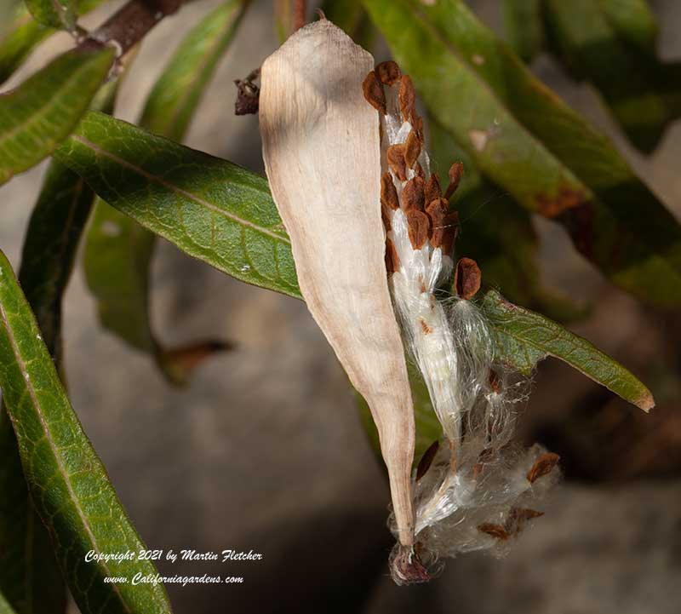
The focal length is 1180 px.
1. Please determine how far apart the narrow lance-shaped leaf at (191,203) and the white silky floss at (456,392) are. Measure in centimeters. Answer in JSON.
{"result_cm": 5.1}
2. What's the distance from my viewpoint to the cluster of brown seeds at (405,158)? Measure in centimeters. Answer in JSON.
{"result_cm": 17.1}
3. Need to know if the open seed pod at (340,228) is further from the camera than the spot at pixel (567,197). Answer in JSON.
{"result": false}
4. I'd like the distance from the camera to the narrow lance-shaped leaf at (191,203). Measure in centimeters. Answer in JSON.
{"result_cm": 18.8}
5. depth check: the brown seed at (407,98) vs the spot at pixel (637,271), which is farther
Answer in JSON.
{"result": "spot at pixel (637,271)"}
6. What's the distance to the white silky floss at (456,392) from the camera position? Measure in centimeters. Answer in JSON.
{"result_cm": 17.6}
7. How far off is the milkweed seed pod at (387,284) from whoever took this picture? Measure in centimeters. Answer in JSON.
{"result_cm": 17.0}
